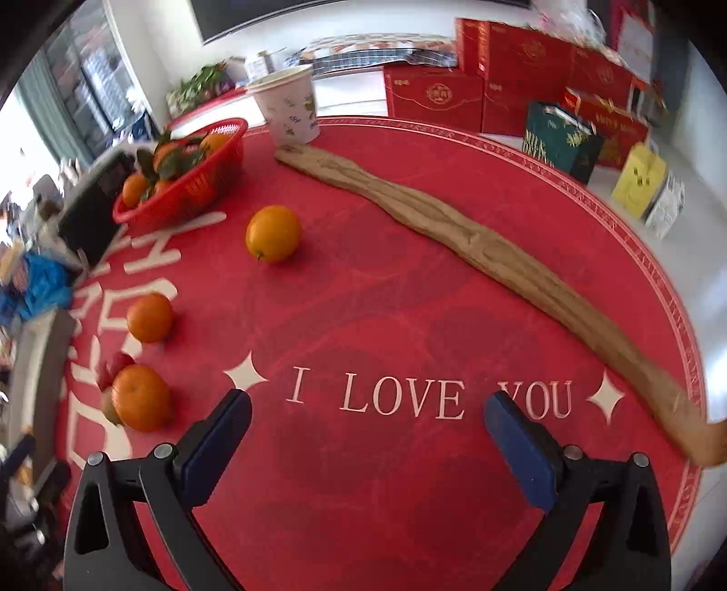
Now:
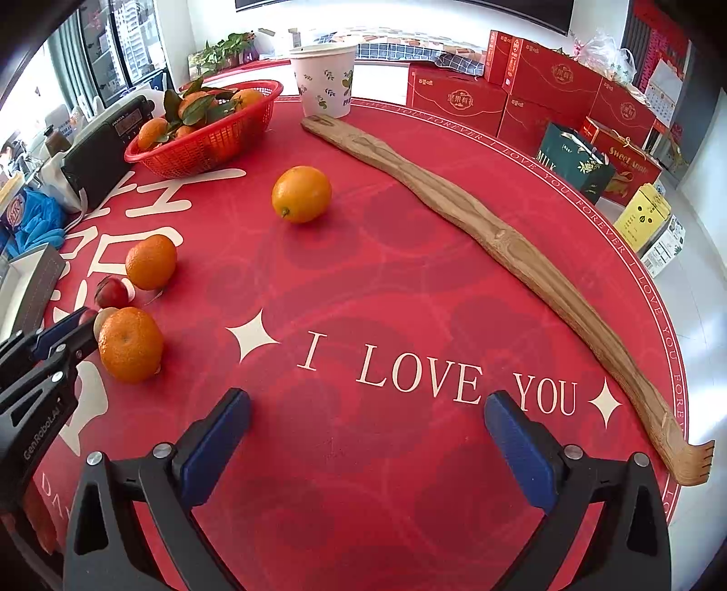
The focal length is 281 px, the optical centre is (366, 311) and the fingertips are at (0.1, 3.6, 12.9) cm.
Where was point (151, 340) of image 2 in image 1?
[157, 389]
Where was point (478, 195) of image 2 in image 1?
[450, 200]
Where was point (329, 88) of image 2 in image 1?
[293, 115]
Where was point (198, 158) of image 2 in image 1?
[179, 209]
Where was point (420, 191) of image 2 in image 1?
[389, 207]
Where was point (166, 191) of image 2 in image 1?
[156, 243]
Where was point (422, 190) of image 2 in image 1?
[391, 206]
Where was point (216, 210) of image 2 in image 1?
[202, 258]
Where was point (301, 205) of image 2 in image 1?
[274, 246]
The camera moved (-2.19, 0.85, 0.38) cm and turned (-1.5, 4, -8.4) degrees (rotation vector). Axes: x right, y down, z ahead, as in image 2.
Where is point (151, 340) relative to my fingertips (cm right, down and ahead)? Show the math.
Match in image 1: (157, 389)
Lens distortion: too large to triangulate
Estimated depth ≈ 10.4 cm
Right of the camera ≈ -10.2 cm
Down from the camera ≈ 1.4 cm
Offset = (right, down, depth) - fingertips = (-10.2, 1.4, 10.4) - (0.1, 3.6, 12.9) = (-10.3, -2.2, -2.5) cm
Would closing now pinch that exact spot? no
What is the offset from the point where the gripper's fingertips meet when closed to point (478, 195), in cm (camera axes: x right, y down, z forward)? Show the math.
Match in image 1: (450, 200)
Lens distortion: too large to triangulate
Estimated depth ≈ 17.9 cm
Right of the camera ≈ 8.1 cm
Down from the camera ≈ -8.3 cm
Offset = (right, down, depth) - fingertips = (8.1, -8.3, 17.9) - (0.1, 3.6, 12.9) = (8.0, -11.9, 5.0) cm
Would closing now pinch that exact spot? no
